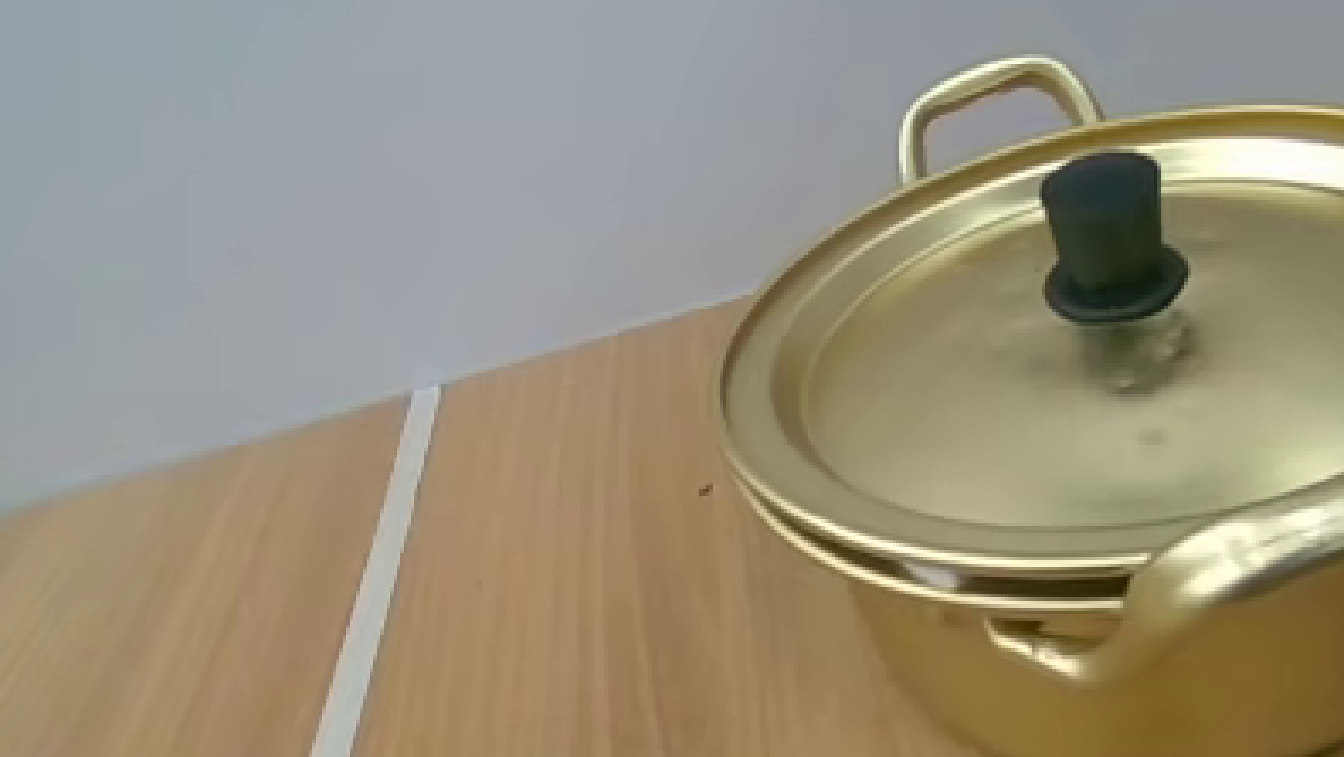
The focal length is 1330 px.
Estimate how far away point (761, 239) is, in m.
0.474
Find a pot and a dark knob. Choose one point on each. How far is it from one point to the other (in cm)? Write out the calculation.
Pot: at (1152, 415), depth ≈ 23.3 cm
Dark knob: at (1114, 276), depth ≈ 25.5 cm
Gap in the image plane ≈ 2.8 cm
Depth gap = 25.5 − 23.3 = 2.2 cm
Straight-line distance = √(gap in the image plane² + depth gap²) = √(2.8² + 2.2²) = 3.6 cm
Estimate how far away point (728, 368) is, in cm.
29.5
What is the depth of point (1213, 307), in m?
0.252
